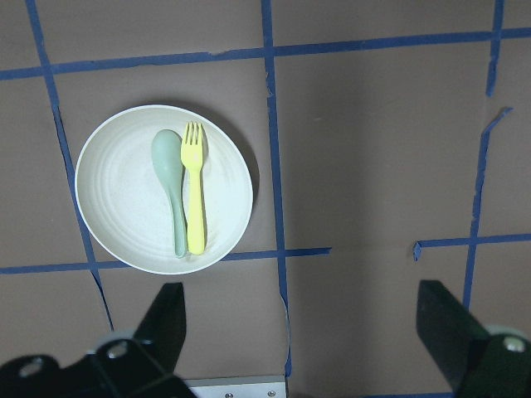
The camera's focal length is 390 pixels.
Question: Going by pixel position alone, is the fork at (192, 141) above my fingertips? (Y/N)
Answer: Y.

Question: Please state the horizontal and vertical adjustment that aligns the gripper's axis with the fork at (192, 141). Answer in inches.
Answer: You'd move 4.1 in to the left and 1.7 in up.

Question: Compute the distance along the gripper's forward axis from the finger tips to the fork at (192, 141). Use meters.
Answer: Approx. 0.276 m.

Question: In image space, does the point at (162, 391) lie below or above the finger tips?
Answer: The point at (162, 391) appears below the finger tips in the photo.

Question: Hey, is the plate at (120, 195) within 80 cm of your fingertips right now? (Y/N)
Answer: Y

